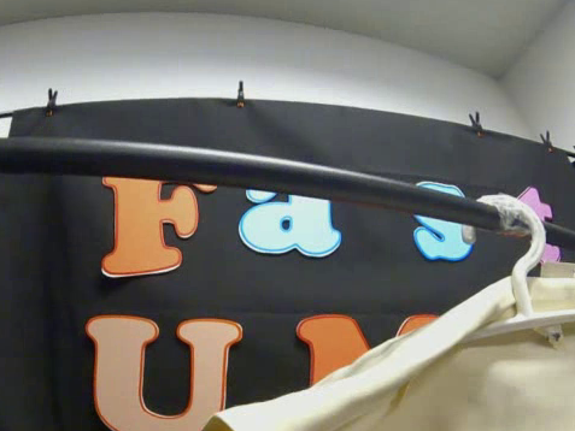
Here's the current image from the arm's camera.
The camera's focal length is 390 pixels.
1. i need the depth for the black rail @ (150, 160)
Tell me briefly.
Measured from the camera, the black rail @ (150, 160) is 16.1cm away.
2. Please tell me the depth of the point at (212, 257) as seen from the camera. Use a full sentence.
The picture puts the point at (212, 257) at a depth of 80.8cm.
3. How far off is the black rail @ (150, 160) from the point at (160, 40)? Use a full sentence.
distance from the point at (160, 40) to the black rail @ (150, 160) is roughly 174.3cm
